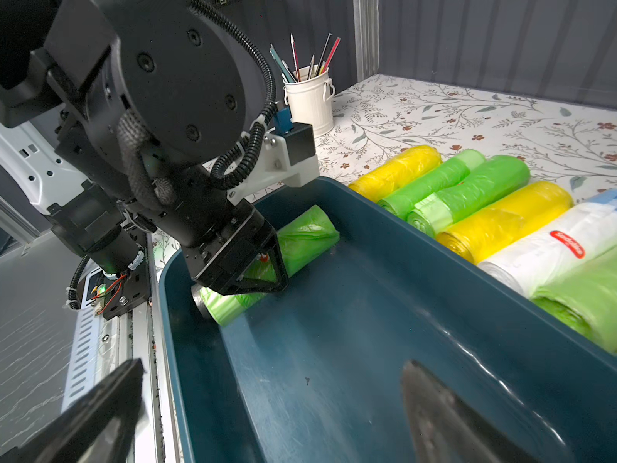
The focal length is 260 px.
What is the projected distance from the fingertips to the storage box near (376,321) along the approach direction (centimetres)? 13.7 centimetres
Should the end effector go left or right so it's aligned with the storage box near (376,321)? Right
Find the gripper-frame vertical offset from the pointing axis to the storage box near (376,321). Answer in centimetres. Down 11.2 centimetres
